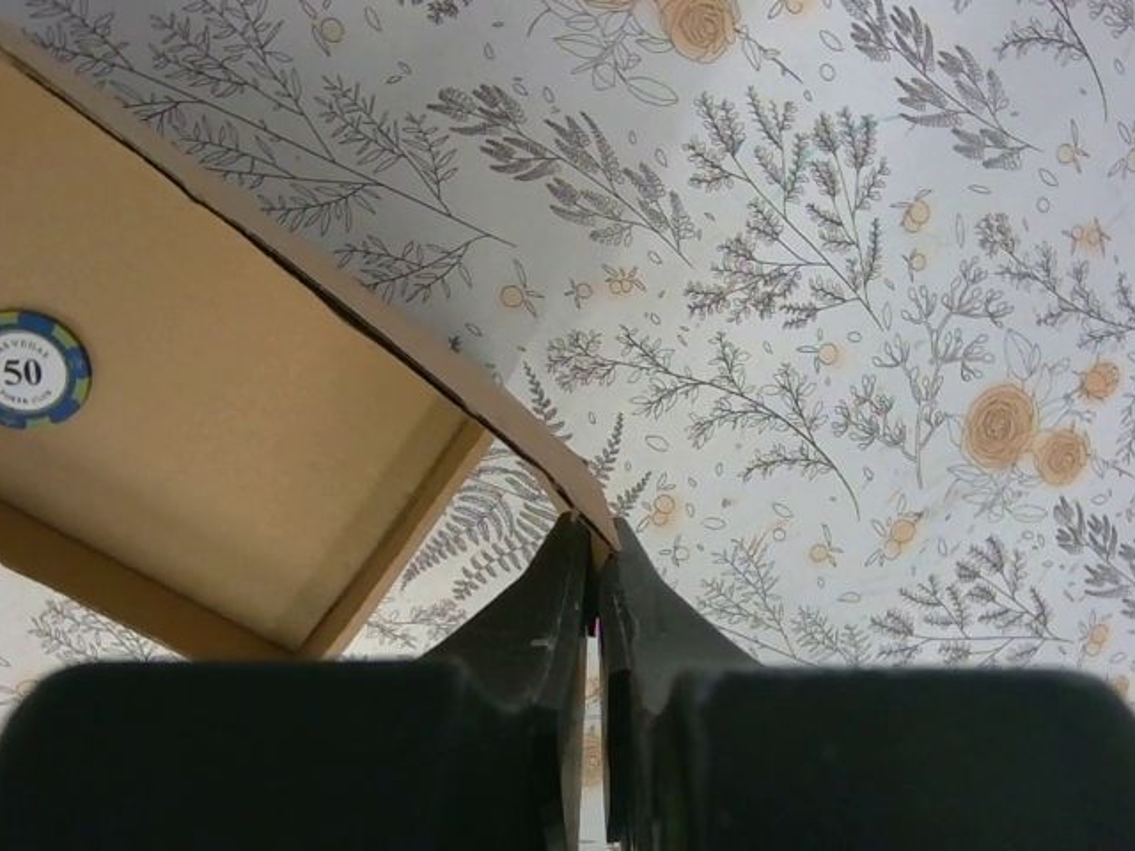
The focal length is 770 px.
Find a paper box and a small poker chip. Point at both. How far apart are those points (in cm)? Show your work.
Paper box: at (222, 506), depth ≈ 27.7 cm
Small poker chip: at (18, 362), depth ≈ 25.4 cm
Offset in the image plane ≈ 7.6 cm
Depth offset = 27.7 - 25.4 = 2.3 cm
Total distance = √(offset in the image plane² + depth offset²) = √(7.6² + 2.3²) = 7.9 cm
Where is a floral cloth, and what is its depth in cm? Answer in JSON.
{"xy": [885, 257], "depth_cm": 32.1}
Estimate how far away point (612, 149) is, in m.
0.287
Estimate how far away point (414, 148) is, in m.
0.272
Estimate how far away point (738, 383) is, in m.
0.319
